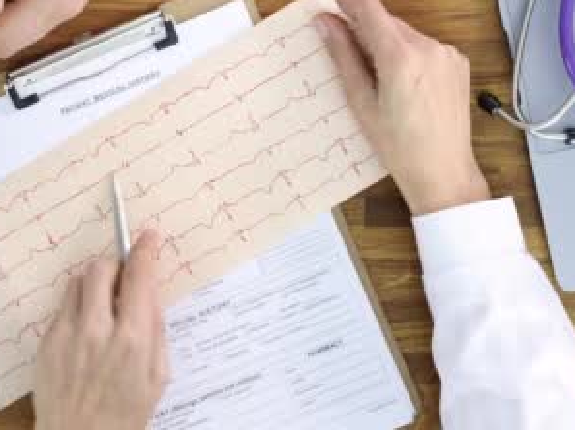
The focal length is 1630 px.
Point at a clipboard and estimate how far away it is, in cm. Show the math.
Position in the image: (179, 16)
Edges: (43, 59), (419, 392)
Span in the image = √((419 - 43)² + (392 - 59)²) = 502 px
Physical span ≈ 31.9 cm
Depth = focal length × physical span / span in the image = 1630 × 31.9 / 502 = 103.6 cm
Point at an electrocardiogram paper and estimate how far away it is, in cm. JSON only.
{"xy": [171, 179], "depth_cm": 103.2}
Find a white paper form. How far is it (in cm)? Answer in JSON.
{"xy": [74, 105], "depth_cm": 103.1}
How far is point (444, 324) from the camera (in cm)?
101.8
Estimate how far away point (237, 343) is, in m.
1.041
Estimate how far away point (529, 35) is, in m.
1.036
